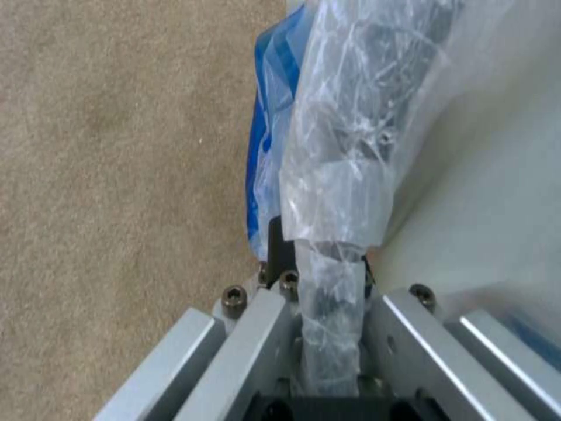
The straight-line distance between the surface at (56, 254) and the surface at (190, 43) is 12 inches.
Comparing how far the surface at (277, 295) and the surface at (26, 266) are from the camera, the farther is the surface at (26, 266).
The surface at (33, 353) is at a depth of 14 inches.
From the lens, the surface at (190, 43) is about 18 inches away.
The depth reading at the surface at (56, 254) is 15 inches.
